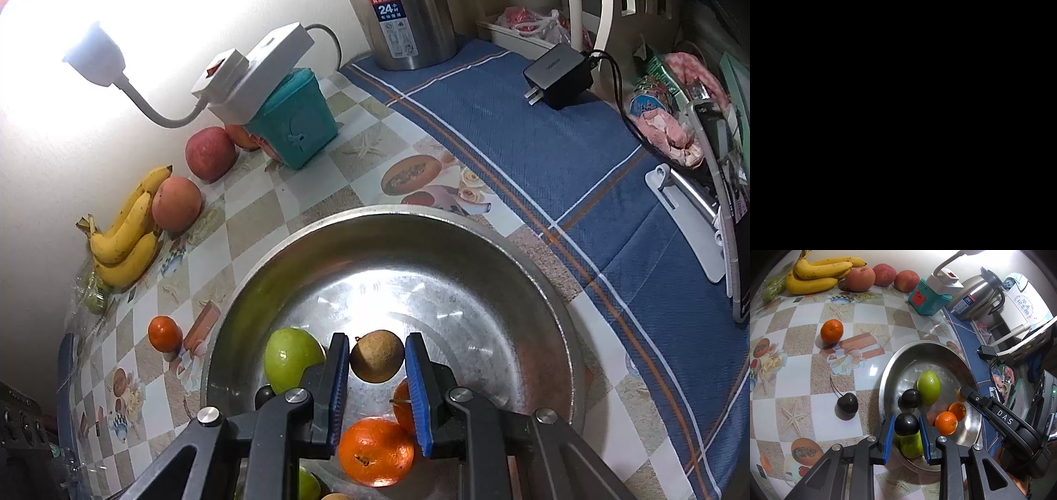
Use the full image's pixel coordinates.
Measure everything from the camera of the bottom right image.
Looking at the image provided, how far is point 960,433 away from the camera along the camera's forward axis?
220 mm

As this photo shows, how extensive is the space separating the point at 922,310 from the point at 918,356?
15.1 centimetres

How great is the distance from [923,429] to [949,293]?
0.979ft

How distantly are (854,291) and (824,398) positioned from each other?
248 mm

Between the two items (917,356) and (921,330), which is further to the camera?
(921,330)

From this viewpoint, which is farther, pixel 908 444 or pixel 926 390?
pixel 926 390

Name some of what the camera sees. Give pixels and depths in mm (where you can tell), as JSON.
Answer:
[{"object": "bananas", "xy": [820, 275]}, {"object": "loose dark cherry", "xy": [847, 403], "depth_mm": 126}, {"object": "steel bowl", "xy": [903, 357], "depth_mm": 173}, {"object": "green fruit", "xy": [929, 387], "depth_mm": 170}, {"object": "held cherry", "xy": [907, 424], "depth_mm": 111}, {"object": "orange tangerine", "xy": [831, 331], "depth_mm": 127}]

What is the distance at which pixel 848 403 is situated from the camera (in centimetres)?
12.7

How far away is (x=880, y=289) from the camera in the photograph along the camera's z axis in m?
0.237

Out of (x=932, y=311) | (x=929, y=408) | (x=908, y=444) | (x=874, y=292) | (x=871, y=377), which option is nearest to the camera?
(x=908, y=444)

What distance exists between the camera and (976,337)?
42.6 centimetres

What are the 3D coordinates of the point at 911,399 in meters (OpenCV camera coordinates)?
(0.008, 0.020, 0.166)

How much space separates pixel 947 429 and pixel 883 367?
0.141 m

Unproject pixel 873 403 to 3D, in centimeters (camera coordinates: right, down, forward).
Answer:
(-4.4, 2.5, 16.0)

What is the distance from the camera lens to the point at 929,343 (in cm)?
20.0

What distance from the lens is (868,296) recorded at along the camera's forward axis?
8.18 inches

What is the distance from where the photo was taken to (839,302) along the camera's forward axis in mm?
168

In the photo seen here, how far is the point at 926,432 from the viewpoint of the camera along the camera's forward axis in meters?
0.087
